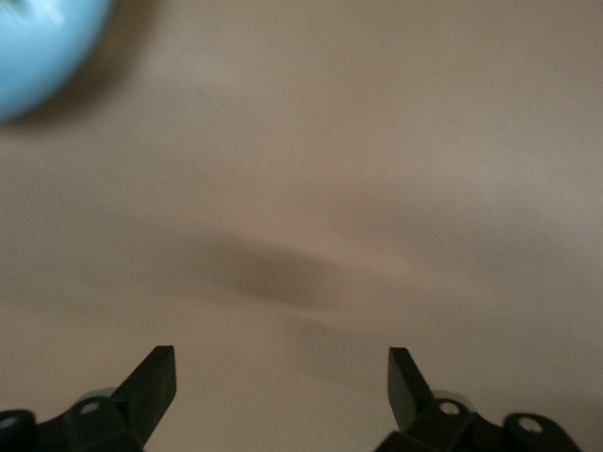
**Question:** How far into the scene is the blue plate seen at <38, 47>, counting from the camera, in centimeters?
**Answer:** 18.2

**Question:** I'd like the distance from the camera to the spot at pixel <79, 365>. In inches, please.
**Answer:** 9.3

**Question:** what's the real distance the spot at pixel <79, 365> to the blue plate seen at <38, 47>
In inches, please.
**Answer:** 7.4

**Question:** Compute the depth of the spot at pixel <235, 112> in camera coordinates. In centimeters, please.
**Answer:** 19.6

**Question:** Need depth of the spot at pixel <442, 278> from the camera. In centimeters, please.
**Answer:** 21.0

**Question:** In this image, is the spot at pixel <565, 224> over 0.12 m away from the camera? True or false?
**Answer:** true

